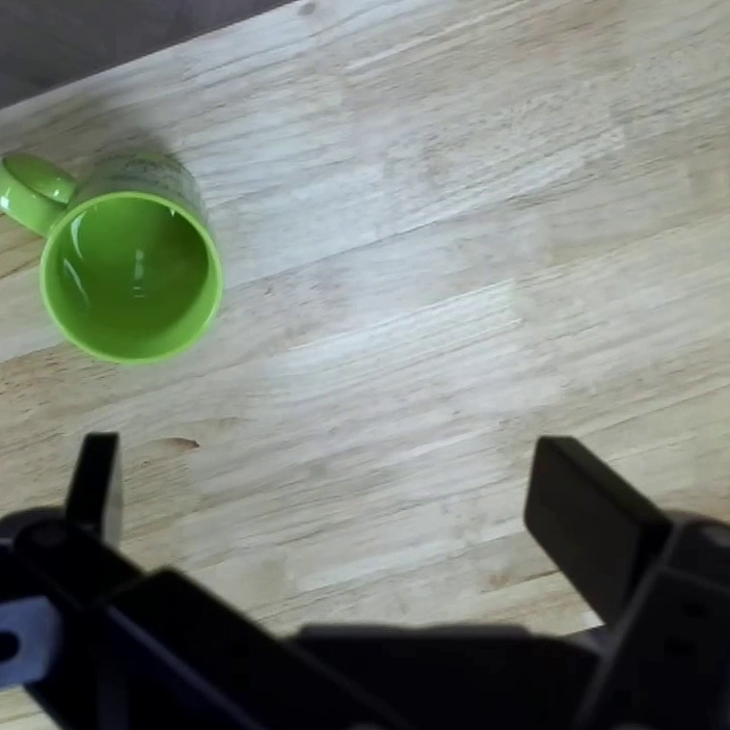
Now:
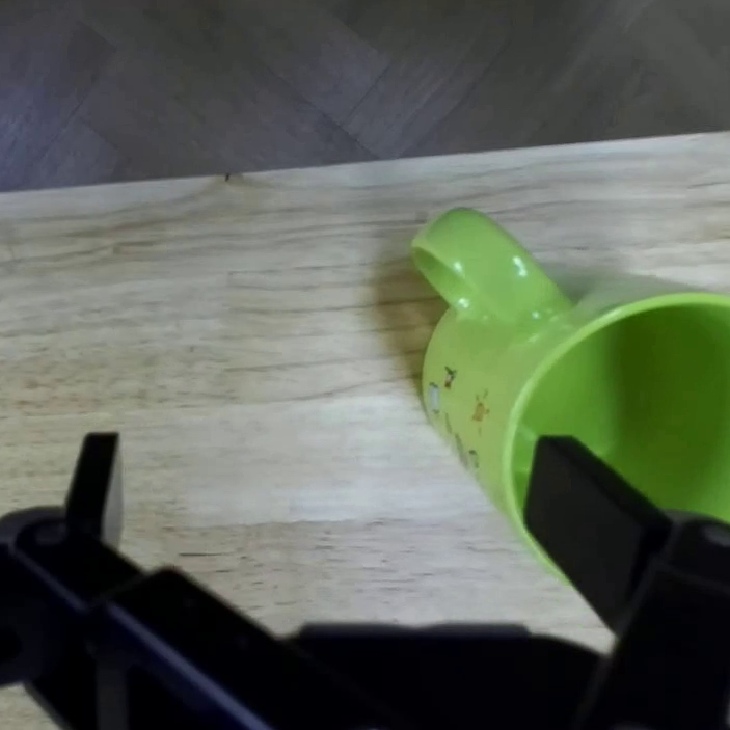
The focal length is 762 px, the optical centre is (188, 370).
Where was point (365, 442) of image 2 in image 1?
hidden
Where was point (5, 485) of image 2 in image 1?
out of view
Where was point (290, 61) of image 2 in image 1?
out of view
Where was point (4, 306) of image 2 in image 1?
out of view
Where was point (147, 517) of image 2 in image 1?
out of view
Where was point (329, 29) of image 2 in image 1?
out of view
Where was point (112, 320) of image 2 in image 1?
out of view
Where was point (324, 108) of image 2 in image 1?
out of view
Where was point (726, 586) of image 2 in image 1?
on the gripper
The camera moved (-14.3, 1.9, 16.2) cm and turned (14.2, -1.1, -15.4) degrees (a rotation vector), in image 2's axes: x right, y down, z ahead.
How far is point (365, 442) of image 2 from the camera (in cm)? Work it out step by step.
Match in image 1: hidden, so can't triangulate
Depth ≈ 29.6 cm
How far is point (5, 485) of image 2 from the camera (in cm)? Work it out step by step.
Match in image 1: out of view, so can't triangulate
Depth ≈ 31.1 cm
